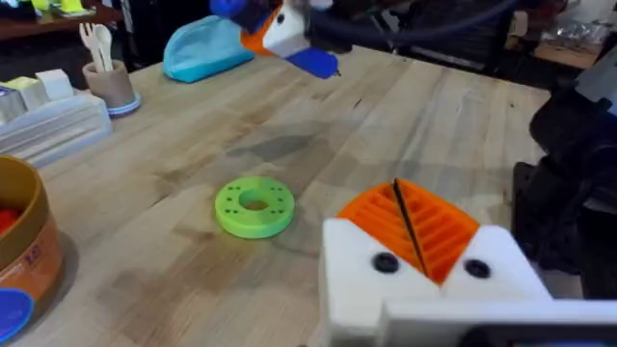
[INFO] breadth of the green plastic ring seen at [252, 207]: 86 millimetres.
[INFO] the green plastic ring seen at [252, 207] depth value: 409 millimetres.
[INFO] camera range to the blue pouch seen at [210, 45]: 694 millimetres.
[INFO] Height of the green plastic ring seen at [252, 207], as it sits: 20 millimetres.
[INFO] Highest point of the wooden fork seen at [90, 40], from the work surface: 113 millimetres.
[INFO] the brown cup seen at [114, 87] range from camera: 529 millimetres.
